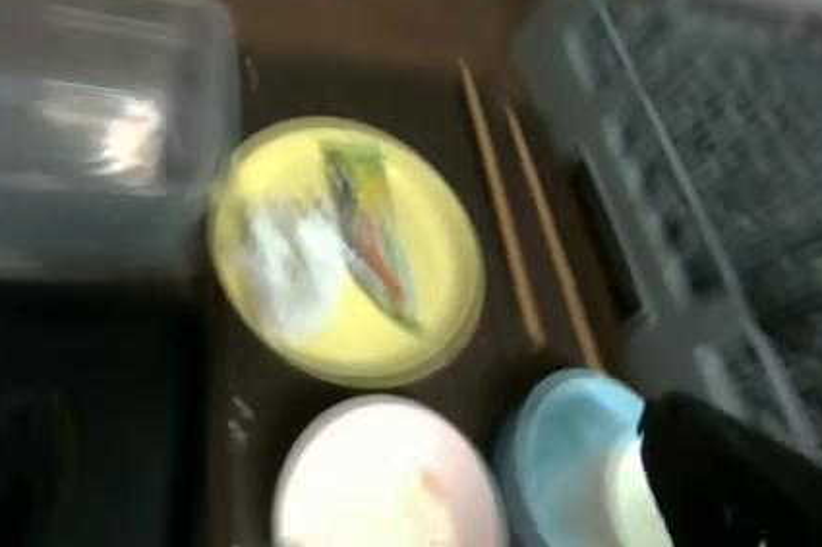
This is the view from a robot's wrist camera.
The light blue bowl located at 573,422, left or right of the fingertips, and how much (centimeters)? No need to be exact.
About 14 centimeters to the right.
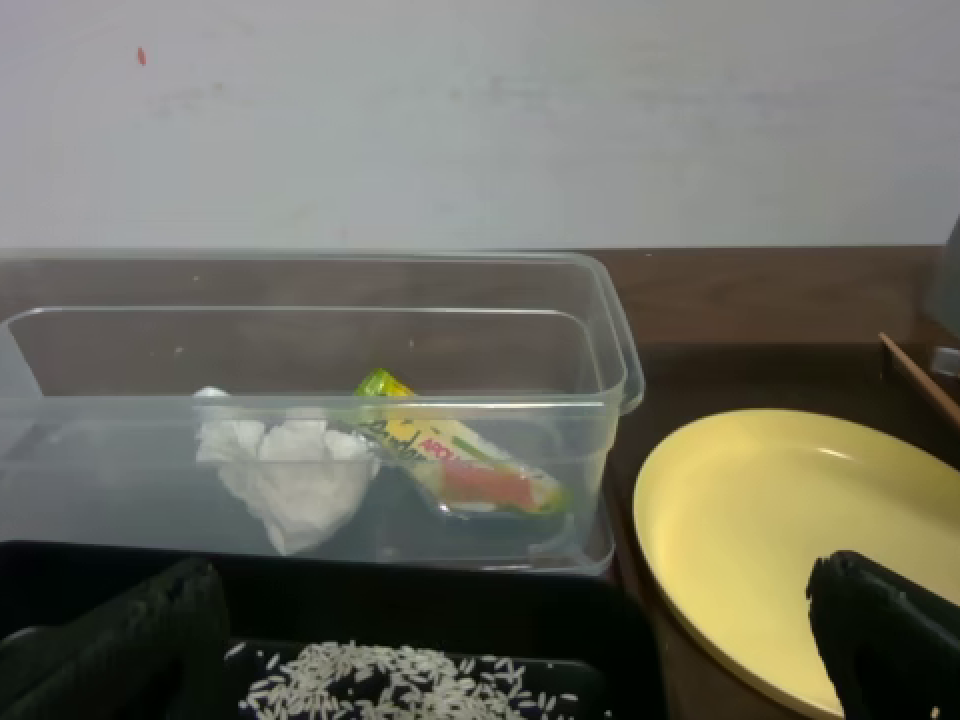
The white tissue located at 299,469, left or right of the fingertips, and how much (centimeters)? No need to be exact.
About 8 centimeters to the left.
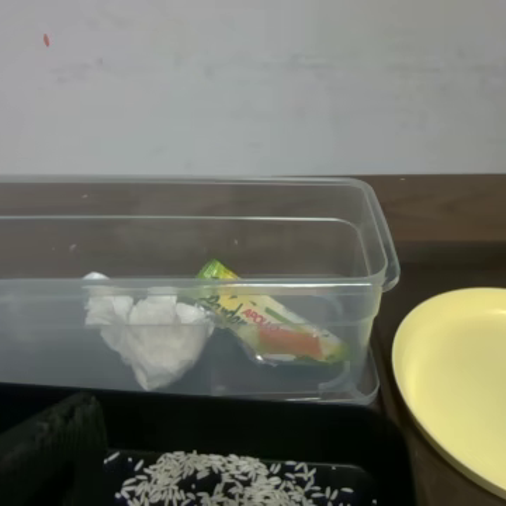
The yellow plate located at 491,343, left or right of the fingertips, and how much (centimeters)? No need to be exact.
About 14 centimeters to the right.
